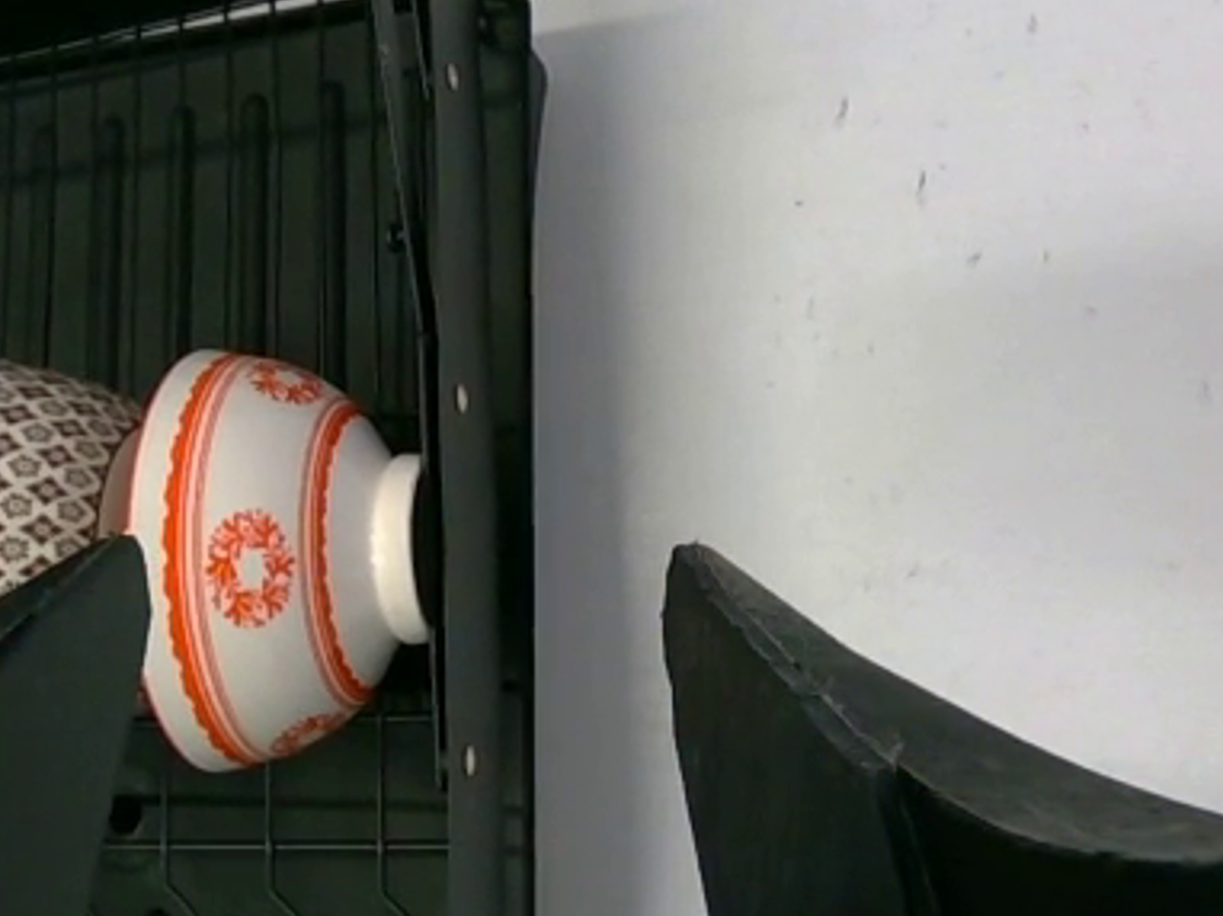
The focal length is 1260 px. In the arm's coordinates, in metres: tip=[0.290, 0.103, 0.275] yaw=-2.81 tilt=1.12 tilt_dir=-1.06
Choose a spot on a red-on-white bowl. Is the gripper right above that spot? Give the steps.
Red-on-white bowl: at (257, 568)
Spot straight below the gripper: (729, 647)
Gap right in the picture ≈ -0.087 m
Gap up in the picture ≈ 0.015 m
Picture right, in the arm's axes = (cos(yaw), sin(yaw)) = (cos(-2.81), sin(-2.81)) = (-0.946, -0.326)
Picture up, in the arm's axes = (-sin(yaw), cos(yaw)) = (0.326, -0.946)
Move = gap right × picture right + gap up × picture up = -0.087 × (-0.946, -0.326) + 0.015 × (0.326, -0.946) = (0.087, 0.014) m
New position = tip + move = (0.290, 0.103) + (0.087, 0.014) = (0.377, 0.117) m
Length of the move = √(0.087² + 0.014²) = 0.088 m
Lined up (within 0.02 m)? 0.088 ≥ 0.02, so no
